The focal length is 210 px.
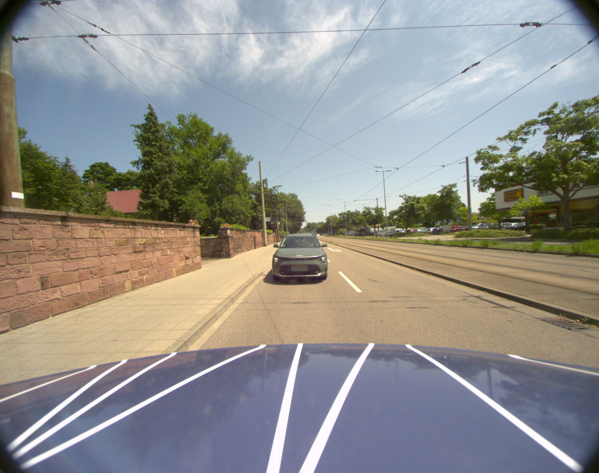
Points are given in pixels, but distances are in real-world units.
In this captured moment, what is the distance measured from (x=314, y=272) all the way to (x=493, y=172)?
27447 mm

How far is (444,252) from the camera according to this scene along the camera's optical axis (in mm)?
13900

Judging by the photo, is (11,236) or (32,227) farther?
(32,227)

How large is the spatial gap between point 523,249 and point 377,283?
9.74m

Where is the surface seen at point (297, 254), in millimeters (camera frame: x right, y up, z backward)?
(-102, -507, -6900)

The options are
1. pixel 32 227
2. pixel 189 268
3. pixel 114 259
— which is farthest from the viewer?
pixel 189 268

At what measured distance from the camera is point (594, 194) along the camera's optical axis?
20.5 m

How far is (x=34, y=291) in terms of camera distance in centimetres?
362

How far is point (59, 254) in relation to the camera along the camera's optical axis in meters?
4.02

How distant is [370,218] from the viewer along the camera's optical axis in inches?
2555

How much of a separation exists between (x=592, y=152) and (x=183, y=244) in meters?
32.1

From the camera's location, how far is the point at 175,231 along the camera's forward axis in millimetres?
7783

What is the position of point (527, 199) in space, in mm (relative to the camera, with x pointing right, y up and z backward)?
(28754, 5024, -26678)

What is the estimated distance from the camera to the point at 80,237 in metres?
4.42

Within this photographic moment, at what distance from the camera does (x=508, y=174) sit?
1986 centimetres

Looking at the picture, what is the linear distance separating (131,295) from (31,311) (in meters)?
2.10

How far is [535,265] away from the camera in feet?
27.1

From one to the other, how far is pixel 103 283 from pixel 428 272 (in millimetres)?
9988

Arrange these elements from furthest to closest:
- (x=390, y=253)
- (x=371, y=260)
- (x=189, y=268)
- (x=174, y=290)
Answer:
(x=390, y=253)
(x=371, y=260)
(x=189, y=268)
(x=174, y=290)

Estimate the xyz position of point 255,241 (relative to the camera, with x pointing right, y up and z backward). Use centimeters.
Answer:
(-472, -24, -2176)

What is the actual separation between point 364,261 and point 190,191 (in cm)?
2490

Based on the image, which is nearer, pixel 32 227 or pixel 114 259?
pixel 32 227

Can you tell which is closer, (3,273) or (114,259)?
(3,273)
